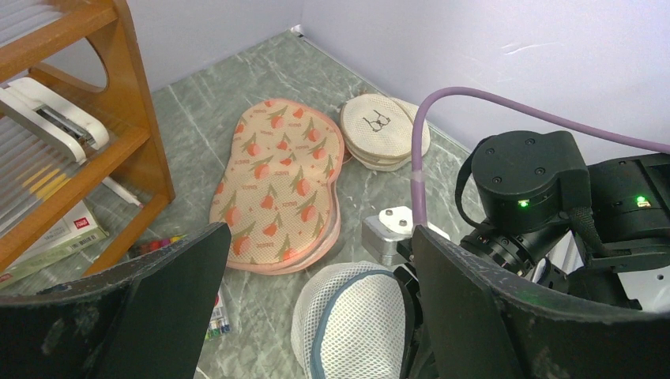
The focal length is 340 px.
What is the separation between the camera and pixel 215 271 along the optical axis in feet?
0.44

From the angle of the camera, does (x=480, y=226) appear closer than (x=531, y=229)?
No

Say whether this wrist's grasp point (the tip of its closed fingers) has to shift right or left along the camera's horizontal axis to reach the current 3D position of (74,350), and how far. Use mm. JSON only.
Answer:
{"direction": "left", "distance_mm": 42}

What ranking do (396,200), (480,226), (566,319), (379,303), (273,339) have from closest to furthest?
1. (566,319)
2. (480,226)
3. (379,303)
4. (273,339)
5. (396,200)

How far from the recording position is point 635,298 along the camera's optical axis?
0.24 metres

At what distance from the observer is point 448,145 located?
709 millimetres

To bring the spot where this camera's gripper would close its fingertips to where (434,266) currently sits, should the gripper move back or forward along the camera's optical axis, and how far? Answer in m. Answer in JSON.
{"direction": "back", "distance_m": 0.033}

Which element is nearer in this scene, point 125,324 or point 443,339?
point 125,324

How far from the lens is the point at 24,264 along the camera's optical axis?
36.7 cm

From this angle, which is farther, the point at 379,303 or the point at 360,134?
the point at 360,134

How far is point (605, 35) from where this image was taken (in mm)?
510

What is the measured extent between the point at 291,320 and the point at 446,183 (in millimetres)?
382

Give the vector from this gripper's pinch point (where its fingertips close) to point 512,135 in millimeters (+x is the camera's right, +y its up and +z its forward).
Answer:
(137, 59, 99)

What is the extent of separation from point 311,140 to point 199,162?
7.35 inches

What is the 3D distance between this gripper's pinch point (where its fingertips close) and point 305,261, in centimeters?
32.0

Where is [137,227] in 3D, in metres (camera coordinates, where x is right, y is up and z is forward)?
(-0.253, -0.047, 0.437)

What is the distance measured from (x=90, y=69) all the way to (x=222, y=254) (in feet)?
1.67

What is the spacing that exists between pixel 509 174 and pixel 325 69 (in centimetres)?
59.4

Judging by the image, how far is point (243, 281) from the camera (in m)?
0.46

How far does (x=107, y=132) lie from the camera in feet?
1.14

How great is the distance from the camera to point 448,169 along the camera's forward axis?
668 millimetres

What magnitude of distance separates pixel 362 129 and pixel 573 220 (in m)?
0.41

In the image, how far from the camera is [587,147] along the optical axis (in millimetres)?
615

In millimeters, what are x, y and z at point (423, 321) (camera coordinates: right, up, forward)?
(77, -113, 295)

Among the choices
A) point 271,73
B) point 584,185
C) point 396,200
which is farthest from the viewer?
point 271,73

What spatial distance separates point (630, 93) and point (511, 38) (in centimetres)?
20.3

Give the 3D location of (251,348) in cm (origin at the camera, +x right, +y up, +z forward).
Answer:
(-10.0, -19.1, 41.2)
